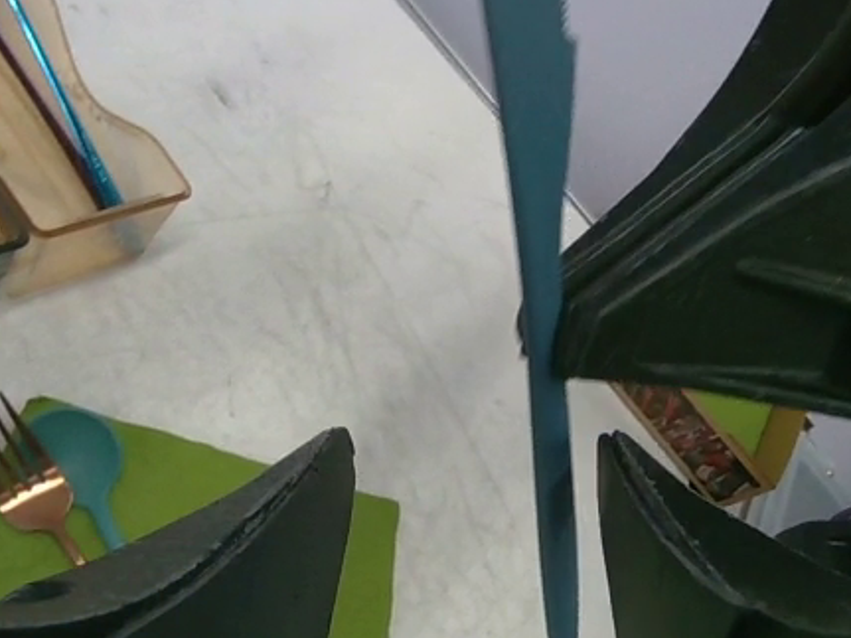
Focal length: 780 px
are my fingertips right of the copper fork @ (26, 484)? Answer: Yes.
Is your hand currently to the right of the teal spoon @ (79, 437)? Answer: Yes.
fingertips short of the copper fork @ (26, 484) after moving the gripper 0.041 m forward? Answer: Yes.
